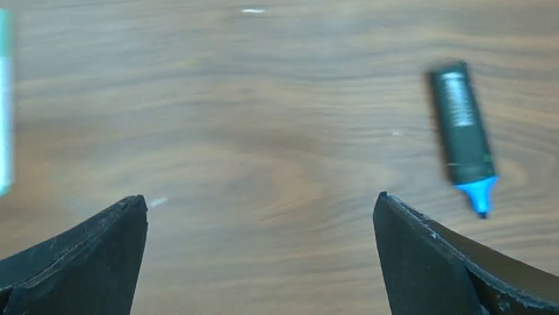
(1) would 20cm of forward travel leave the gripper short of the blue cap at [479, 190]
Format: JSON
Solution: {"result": false}
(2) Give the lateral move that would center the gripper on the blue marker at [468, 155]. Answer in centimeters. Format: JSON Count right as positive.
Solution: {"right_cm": 12.6}
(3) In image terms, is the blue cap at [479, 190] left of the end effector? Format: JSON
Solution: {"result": false}
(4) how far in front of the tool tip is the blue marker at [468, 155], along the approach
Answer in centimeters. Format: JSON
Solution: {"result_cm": 9.2}
